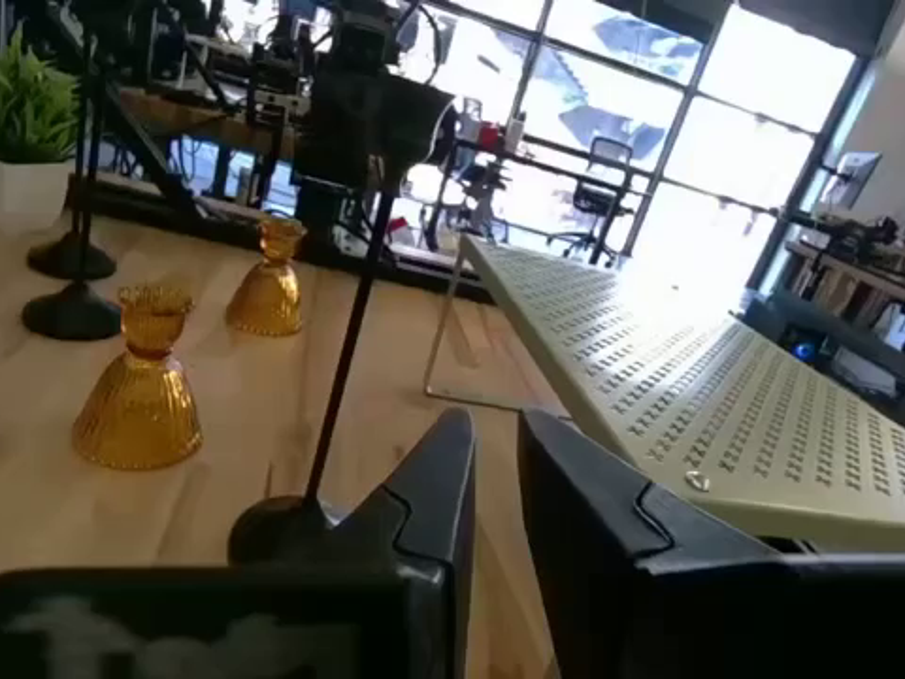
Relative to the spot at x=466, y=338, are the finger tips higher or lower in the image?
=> The finger tips are lower in the image.
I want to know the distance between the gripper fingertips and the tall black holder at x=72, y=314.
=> It's 43.8 cm.
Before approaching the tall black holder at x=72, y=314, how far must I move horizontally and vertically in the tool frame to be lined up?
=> It's 28.5 cm to the left and 8.4 cm down.
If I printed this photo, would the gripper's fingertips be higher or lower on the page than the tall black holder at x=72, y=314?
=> In the photo, the gripper's fingertips appear lower than the tall black holder at x=72, y=314.
